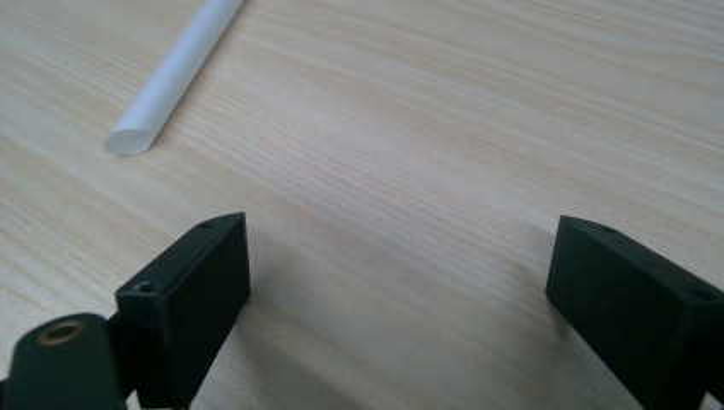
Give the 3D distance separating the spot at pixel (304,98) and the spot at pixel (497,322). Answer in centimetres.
Approx. 9.8cm.
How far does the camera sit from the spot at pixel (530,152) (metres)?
Approx. 0.126m.
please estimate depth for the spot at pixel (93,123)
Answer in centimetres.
Approx. 12.9cm.
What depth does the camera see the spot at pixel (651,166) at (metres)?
Approx. 0.124m.
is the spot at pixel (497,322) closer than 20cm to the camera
Yes.
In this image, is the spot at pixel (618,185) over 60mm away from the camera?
Yes.
